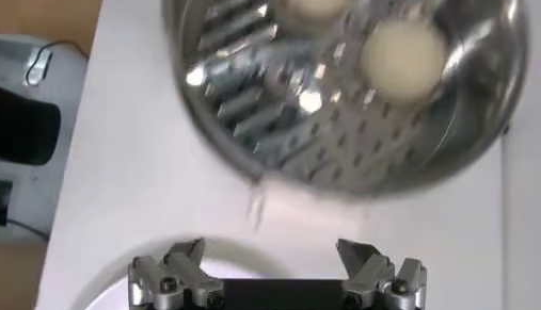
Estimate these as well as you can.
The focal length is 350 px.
> Find the distance between the steamer seen at (338,142) and the camera.
Roughly 32.9 centimeters.
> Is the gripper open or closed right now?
The gripper is open, with its two fingers spread apart.
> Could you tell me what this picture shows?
A robot gripper is above a white table, facing a shiny metal pan with holes and slots that holds pale, round, bun-like items.
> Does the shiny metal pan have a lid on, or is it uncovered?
It's uncovered
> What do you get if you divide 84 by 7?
12
> How far apart, point to point, are the spot at (89,32) and the spot at (500,296)?
It comes to 137.3 centimeters.
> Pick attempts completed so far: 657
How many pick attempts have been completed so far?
657 pick attempts
